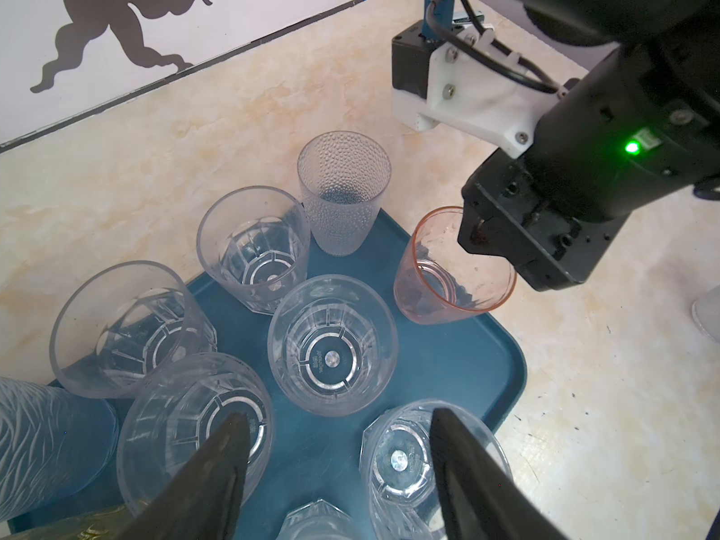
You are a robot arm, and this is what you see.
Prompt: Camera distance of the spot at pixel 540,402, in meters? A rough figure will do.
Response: approx. 0.29 m

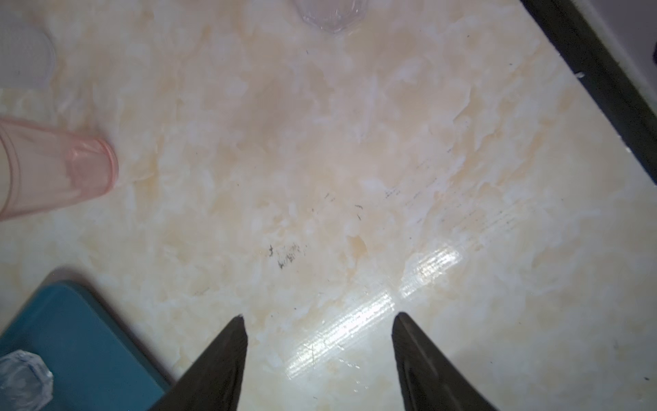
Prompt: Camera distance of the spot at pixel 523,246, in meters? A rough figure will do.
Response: approx. 0.19 m

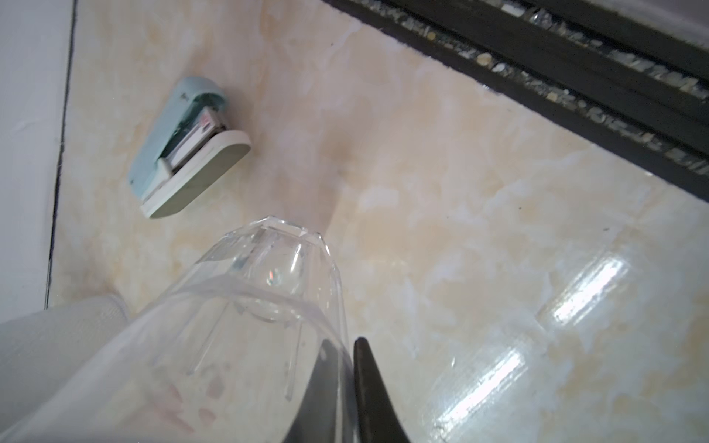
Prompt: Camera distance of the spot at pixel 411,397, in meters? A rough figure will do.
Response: approx. 0.17 m

